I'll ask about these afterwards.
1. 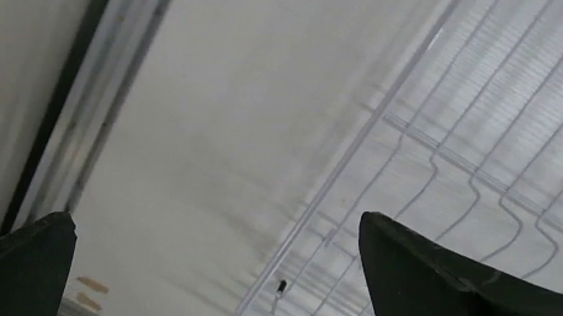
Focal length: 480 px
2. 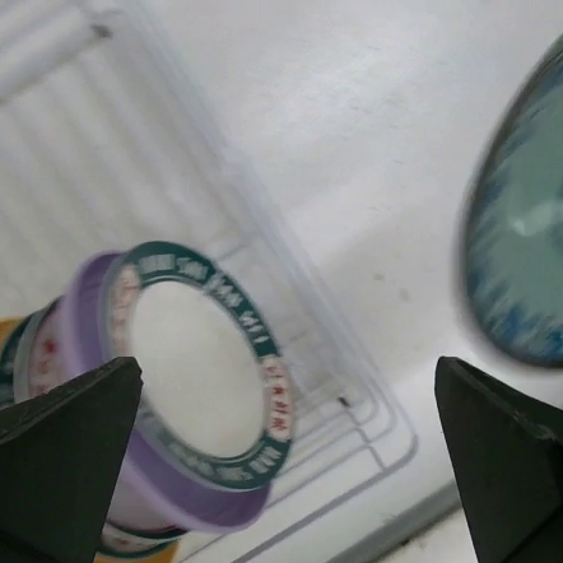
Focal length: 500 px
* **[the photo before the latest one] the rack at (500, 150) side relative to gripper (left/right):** Right.
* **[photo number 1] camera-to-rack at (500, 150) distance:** 37 cm.
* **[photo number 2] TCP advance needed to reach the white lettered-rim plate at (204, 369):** 10 cm.
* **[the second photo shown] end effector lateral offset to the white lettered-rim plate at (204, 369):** Left 6 cm.
